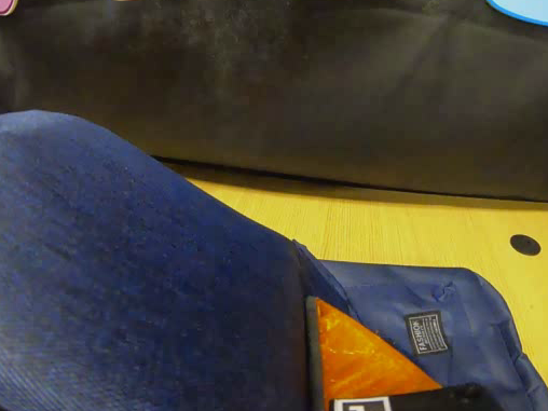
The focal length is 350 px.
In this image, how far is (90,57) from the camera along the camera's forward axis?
1.323ft

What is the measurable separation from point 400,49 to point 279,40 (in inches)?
5.82

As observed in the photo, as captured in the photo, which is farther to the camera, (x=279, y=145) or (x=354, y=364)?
(x=279, y=145)

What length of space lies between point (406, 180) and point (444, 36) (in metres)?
0.245

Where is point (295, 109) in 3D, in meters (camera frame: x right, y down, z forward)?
(0.026, -0.139, 0.427)

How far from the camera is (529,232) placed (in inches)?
17.29

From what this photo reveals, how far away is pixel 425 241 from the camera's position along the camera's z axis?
1.418 ft

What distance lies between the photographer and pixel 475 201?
0.514 m

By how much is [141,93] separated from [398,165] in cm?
38.6

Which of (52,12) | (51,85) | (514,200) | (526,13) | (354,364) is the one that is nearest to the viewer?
(354,364)

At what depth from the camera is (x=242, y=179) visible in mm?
546

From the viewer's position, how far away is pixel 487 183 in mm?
474

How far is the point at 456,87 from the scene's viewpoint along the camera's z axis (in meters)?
0.376

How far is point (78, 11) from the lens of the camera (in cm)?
34.9

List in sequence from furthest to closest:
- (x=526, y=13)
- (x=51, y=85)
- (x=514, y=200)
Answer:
(x=514, y=200) > (x=51, y=85) > (x=526, y=13)

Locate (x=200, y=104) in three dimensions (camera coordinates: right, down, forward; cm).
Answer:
(-10.2, -15.2, 44.1)

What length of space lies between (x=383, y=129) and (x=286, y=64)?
162 millimetres

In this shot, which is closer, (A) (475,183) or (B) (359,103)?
(B) (359,103)

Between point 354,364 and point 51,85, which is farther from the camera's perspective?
point 51,85

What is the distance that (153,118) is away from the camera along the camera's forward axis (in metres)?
0.469

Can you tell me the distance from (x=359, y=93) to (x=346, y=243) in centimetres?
21.6

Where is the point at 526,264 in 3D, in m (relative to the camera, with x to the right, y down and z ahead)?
(0.341, 0.108, 0.378)

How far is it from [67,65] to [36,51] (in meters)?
0.076
